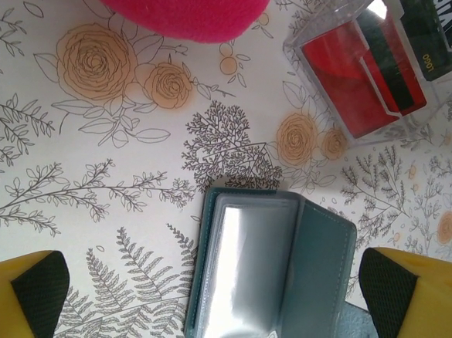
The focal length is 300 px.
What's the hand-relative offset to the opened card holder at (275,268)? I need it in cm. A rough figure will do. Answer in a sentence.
Relative to the jaws and in their own frame, the opened card holder at (275,268) is 5 cm to the right, 10 cm down and 9 cm forward.

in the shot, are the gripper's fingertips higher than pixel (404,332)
Yes.

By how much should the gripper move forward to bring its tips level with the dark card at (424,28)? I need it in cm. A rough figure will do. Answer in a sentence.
In the gripper's forward direction, the gap from the tips to the dark card at (424,28) measures 16 cm.

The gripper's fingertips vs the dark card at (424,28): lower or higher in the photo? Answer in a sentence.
The gripper's fingertips are lower in the photo.

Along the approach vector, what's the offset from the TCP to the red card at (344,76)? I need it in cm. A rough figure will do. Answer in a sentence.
The remaining forward travel before the fingers are even with the red card at (344,76) is 14 cm.

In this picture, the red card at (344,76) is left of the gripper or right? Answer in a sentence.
Relative to the end effector, the red card at (344,76) falls on the right.

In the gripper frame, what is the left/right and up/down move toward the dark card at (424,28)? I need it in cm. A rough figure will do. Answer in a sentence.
Relative to where the gripper currently aims, the dark card at (424,28) lies 15 cm to the right and 6 cm up.

